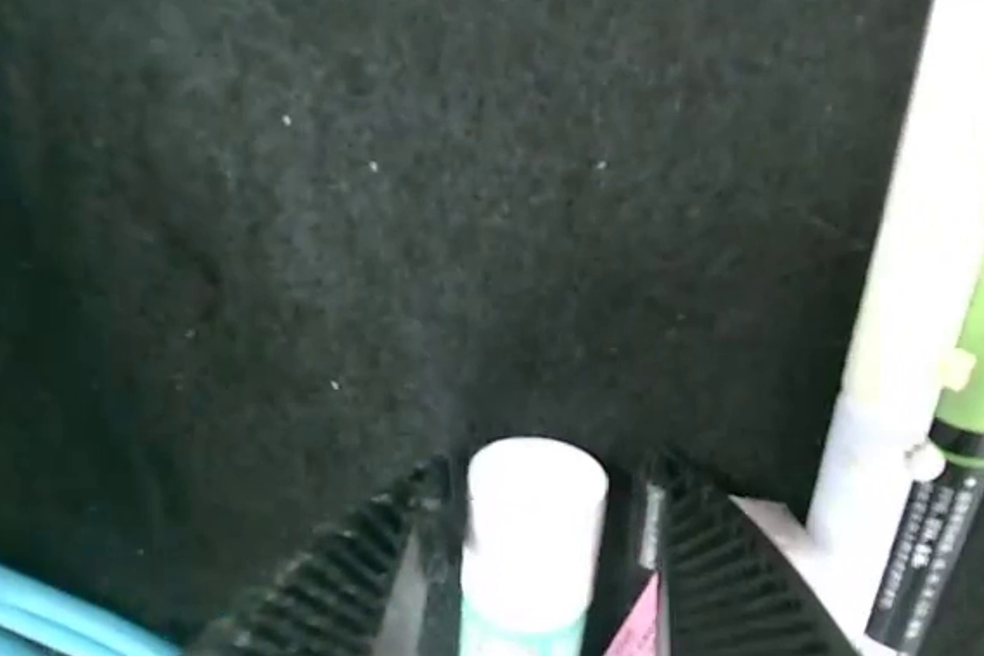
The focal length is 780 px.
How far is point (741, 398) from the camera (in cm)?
11.8
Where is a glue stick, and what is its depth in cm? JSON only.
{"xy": [536, 488], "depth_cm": 11.3}
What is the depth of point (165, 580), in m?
0.140
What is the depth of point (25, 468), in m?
0.131
